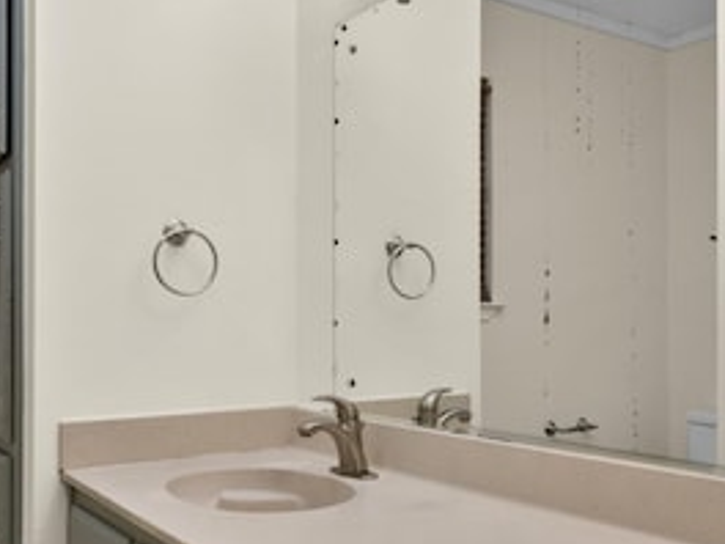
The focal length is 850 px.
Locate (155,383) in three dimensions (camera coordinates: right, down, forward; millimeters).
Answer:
(-477, 264, 2005)

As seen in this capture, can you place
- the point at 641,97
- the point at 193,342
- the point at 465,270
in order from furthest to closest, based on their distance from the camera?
the point at 193,342
the point at 465,270
the point at 641,97

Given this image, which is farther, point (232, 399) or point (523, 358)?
point (232, 399)

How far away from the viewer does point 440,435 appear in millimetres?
1722

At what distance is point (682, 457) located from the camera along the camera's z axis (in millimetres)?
1252

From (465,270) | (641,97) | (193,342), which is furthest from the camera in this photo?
(193,342)

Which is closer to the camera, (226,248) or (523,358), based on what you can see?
(523,358)

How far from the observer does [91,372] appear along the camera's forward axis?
192 centimetres

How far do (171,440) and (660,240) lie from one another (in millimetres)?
1216

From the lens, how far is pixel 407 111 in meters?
1.94

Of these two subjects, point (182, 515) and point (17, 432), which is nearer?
point (182, 515)

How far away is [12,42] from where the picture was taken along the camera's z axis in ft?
6.32

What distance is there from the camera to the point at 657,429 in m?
1.30

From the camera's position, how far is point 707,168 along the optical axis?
1.28 metres

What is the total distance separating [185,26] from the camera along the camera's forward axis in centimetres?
209

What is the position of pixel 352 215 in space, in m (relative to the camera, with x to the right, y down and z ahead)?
(-0.02, -0.13, 2.07)

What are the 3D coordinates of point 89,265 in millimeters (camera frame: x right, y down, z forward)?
(-596, -10, 1924)

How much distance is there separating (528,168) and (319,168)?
2.28 feet

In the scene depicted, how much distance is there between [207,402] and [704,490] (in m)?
1.25

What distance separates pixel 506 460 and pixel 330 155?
3.07ft

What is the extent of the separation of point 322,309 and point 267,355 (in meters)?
0.19

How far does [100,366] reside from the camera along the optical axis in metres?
1.93

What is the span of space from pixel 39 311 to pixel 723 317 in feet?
4.49
